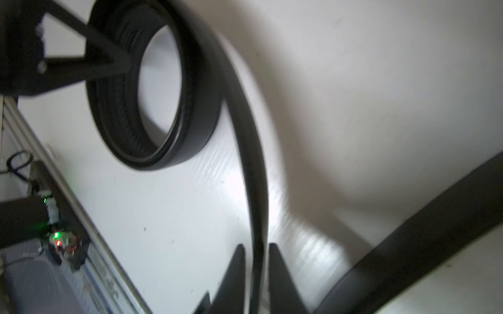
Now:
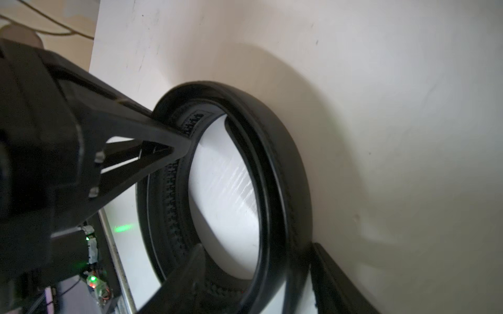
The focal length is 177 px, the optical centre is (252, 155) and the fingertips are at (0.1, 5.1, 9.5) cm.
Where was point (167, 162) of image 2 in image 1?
[111, 72]
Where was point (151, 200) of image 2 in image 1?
[104, 109]
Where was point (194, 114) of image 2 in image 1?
[130, 25]
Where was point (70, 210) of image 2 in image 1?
[24, 79]
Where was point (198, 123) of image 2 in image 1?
[136, 40]
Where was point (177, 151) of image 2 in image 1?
[118, 62]
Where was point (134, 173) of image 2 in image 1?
[79, 69]
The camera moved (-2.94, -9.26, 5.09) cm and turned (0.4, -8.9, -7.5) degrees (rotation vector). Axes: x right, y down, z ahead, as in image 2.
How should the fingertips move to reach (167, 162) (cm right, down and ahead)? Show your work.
In image 1: (111, 72)
Lens distortion: small
Corrected for the turn = (111, 72) rotated by (-0.4, 8.9, 7.5) degrees = (162, 67)
Disparity in y = 67 − 162 = -95 px
Pixels from centre = 67 − 155 = -88 px
Depth = (focal length × move down − pixels from centre × move ahead) ÷ disparity = (177 × (-9.26) − (-88) × 5.09) ÷ (-95) = (-1639.02 − (-447.92)) ÷ (-95) = -1191.1 ÷ (-95) = 12.5 cm
Right of the camera = (x − centre x) × depth ÷ focal length = (167 − 252) × 12.5 ÷ 177 = -6.0 cm
Down from the camera = (y − centre y) × depth ÷ focal length = (162 − 155) × 12.5 ÷ 177 = 0.5 cm
From the fingertips = (right, down, depth) − fingertips = (-6.0, 0.5, 12.5) − (0.1, 5.1, 9.5) = (-6.1, -4.6, 3.0) cm
Between the fingers? no
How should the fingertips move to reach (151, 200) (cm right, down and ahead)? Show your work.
In image 1: (104, 109)
Lens distortion: small
Corrected for the turn = (104, 109) rotated by (-0.4, 8.9, 7.5) degrees = (152, 100)
Disparity in y = 100 − 200 = -100 px
Pixels from centre = 100 − 155 = -55 px
Depth = (focal length × move down − pixels from centre × move ahead) ÷ disparity = (177 × (-9.26) − (-55) × 5.09) ÷ (-100) = (-1639.02 − (-279.95)) ÷ (-100) = -1359.07 ÷ (-100) = 13.6 cm
Right of the camera ≈ -7.8 cm
Down from the camera ≈ 3.2 cm
From the fingertips = (right, down, depth) − fingertips = (-7.8, 3.2, 13.6) − (0.1, 5.1, 9.5) = (-7.9, -1.9, 4.1) cm
Between the fingers? no
